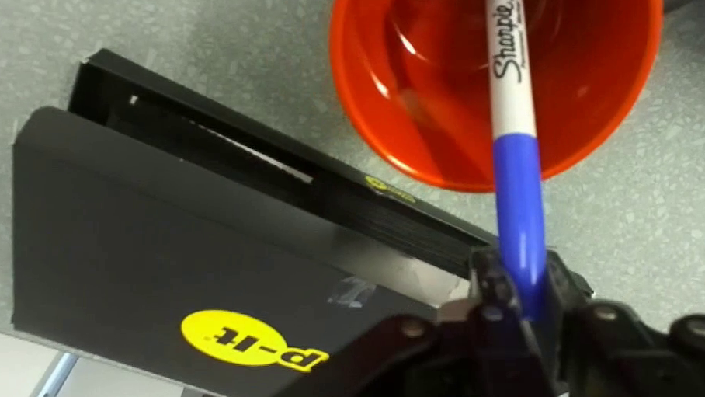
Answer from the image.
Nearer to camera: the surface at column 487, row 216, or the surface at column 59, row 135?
surface at column 59, row 135
